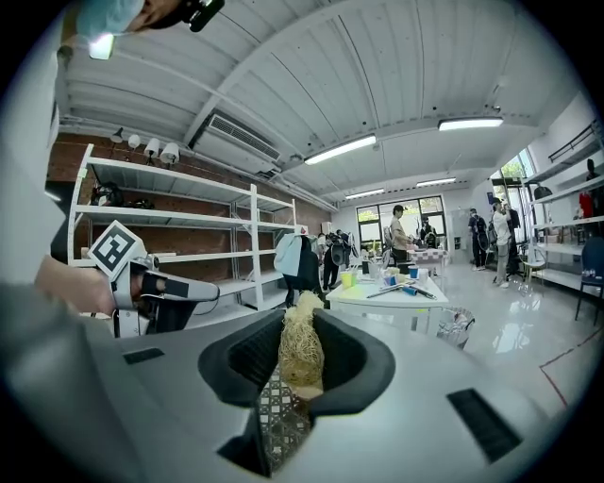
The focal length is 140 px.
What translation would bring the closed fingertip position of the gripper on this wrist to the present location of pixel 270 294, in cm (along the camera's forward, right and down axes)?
(239.3, -53.5, 98.6)

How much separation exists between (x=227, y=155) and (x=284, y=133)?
99.7 centimetres

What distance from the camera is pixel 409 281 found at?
743 mm

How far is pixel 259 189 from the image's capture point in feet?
9.54

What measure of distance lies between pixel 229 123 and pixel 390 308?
242.3 centimetres

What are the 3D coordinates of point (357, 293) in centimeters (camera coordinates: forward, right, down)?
(72.8, 31.9, 30.6)

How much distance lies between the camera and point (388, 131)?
1741 mm

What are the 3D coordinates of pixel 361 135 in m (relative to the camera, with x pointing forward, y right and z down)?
(2.027, 1.078, -1.793)

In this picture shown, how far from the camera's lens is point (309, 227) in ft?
14.79

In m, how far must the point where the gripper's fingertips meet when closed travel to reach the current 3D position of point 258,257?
1.91

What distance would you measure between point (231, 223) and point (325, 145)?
2.19 metres

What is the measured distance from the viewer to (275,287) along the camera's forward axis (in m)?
2.92

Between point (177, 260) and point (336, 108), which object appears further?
point (336, 108)

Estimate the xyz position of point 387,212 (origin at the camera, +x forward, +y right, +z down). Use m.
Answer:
(4.596, 3.154, -0.937)

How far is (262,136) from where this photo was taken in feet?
6.75

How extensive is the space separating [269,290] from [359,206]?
173.60 inches

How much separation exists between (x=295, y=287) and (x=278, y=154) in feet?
7.17

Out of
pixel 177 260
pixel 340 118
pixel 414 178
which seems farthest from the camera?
pixel 414 178

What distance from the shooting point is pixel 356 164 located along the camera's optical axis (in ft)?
10.01

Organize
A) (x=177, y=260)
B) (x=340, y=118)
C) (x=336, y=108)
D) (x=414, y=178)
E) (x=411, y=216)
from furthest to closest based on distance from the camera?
(x=411, y=216) > (x=414, y=178) > (x=340, y=118) > (x=336, y=108) > (x=177, y=260)

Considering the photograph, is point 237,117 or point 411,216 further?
point 411,216

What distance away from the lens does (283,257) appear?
1.24 meters

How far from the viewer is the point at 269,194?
3155mm

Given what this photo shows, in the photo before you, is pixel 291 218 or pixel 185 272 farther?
pixel 291 218

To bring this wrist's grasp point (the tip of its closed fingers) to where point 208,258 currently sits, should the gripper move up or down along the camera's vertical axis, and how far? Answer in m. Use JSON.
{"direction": "down", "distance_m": 0.156}

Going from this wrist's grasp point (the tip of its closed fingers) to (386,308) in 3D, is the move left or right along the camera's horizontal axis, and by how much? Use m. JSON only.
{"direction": "right", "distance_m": 0.419}

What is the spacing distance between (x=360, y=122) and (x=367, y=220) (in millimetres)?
3787
